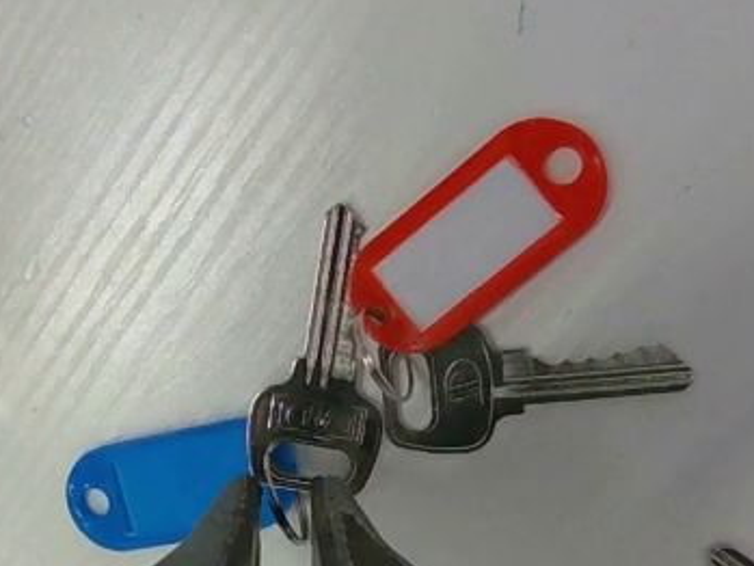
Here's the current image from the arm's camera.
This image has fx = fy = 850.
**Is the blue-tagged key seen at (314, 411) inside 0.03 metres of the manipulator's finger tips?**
yes

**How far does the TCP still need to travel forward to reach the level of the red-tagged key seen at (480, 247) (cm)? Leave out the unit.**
2.8

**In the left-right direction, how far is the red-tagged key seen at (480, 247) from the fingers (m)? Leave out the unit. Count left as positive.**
-0.033

